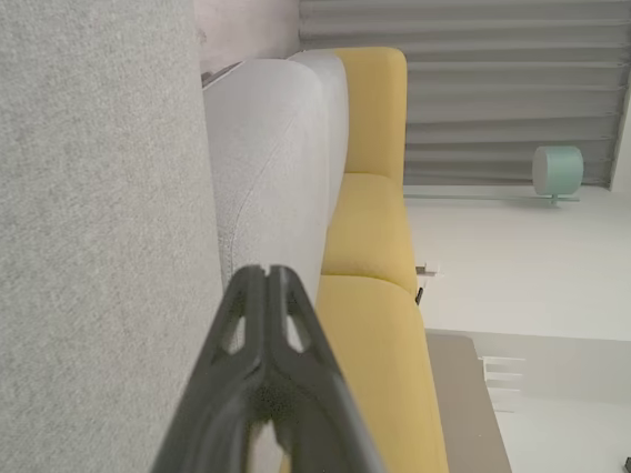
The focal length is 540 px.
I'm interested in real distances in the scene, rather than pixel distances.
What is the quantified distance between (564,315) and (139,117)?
2.24m

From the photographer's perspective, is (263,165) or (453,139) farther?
(453,139)

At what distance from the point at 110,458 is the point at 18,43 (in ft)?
0.52

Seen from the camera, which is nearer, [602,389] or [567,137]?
[602,389]

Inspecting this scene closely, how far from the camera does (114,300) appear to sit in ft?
0.70

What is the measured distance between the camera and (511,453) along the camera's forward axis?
1.87 m

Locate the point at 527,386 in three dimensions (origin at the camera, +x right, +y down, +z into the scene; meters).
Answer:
(0.792, 0.568, 2.122)

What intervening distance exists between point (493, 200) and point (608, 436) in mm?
1822

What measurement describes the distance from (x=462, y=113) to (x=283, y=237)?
3.10 metres

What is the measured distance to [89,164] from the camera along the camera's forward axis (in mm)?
192

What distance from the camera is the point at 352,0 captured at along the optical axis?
3.42 meters

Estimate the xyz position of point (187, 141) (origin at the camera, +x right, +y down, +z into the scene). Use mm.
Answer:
(-75, -56, 312)

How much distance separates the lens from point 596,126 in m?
3.62

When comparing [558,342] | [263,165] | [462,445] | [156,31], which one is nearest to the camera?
[156,31]

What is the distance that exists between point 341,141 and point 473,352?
103.5cm

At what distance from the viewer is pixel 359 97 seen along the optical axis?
9.319 ft

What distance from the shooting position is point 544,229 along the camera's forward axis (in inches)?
119.98

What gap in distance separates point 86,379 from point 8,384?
0.04 metres

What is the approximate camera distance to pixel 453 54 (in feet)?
11.51

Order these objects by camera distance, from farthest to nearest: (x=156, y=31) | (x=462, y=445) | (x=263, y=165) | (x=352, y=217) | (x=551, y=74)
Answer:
(x=551, y=74)
(x=352, y=217)
(x=462, y=445)
(x=263, y=165)
(x=156, y=31)

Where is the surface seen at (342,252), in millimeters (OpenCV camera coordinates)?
(91, 56, 1926)

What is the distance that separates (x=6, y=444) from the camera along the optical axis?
0.15 m
